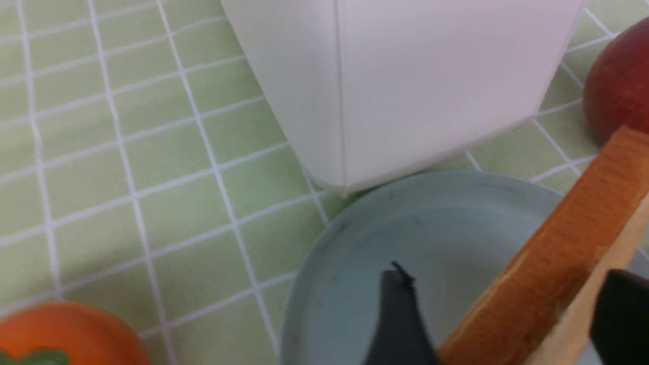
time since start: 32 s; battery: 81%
Input: How distant is the slice at pixel 557,264 from the spot at pixel 45,223, in cm?
Output: 25.9
Input: Which one is deeper in the image, the slice at pixel 557,264 or the orange-red fruit at pixel 61,334?
Output: orange-red fruit
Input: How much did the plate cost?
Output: I can't tell the plate's price from a photo.
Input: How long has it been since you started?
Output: 32 seconds.
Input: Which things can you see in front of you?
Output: I see a slice of bread, a plate, a white boxy object, an orange-red tomato-like item, a dark red round item and a green checked cloth.
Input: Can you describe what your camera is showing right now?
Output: A slice of bread is between my dark gripper fingers over a blue-grey plate, on a green cloth with a white grid, with a white boxy object and red and orange-red items nearby.
